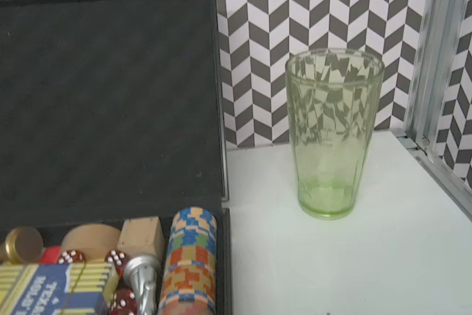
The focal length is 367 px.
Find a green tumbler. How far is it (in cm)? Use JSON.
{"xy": [332, 136], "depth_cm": 31.4}
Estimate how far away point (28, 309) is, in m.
0.225
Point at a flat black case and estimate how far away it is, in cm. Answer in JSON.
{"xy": [62, 102], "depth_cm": 35.1}
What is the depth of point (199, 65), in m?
0.359
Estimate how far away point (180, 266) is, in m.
0.250
